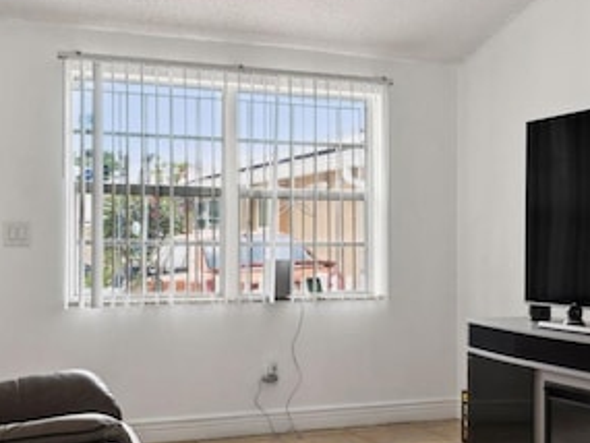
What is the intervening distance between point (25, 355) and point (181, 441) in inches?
37.6

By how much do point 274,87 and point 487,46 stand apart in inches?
51.2

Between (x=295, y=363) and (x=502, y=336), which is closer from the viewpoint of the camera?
(x=502, y=336)

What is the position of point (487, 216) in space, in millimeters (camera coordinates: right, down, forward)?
(1130, -29, 5191)

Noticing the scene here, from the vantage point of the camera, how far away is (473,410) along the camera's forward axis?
390cm

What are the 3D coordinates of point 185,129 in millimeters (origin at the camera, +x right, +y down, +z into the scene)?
(-596, -498, 4769)

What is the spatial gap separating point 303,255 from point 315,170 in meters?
0.50

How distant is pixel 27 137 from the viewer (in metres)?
4.45

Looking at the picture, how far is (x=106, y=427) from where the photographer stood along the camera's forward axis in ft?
7.37

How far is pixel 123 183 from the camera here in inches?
180

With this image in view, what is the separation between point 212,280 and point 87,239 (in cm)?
72

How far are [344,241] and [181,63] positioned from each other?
4.56ft

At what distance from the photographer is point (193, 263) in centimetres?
476

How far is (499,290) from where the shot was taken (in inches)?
199

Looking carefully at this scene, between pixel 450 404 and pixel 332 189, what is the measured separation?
1536 mm

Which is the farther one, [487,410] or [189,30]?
[189,30]

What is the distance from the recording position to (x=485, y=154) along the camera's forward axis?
523 centimetres

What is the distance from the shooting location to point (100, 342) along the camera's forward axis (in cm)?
456

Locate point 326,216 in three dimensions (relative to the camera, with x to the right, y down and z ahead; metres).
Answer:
(0.18, -0.03, 5.11)

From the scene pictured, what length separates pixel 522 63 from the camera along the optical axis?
492 centimetres

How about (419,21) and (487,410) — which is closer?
(487,410)
